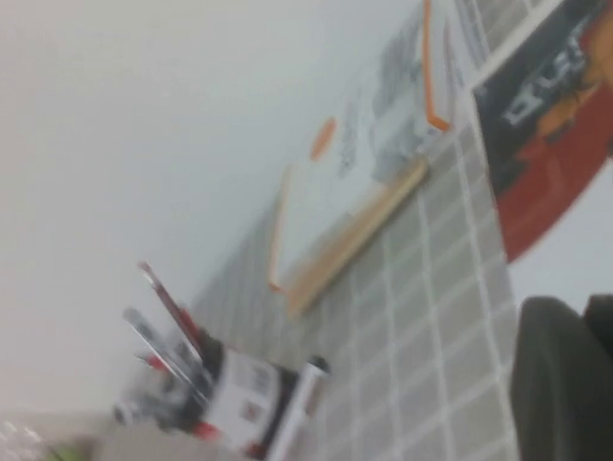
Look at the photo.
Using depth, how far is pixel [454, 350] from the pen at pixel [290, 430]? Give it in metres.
0.210 metres

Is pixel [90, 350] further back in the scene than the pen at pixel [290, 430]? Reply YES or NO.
YES

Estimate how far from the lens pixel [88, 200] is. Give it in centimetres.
99.5 centimetres

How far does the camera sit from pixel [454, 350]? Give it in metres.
0.456 metres

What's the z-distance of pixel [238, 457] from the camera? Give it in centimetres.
70.0 centimetres

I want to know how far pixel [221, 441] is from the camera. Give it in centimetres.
63.1 centimetres

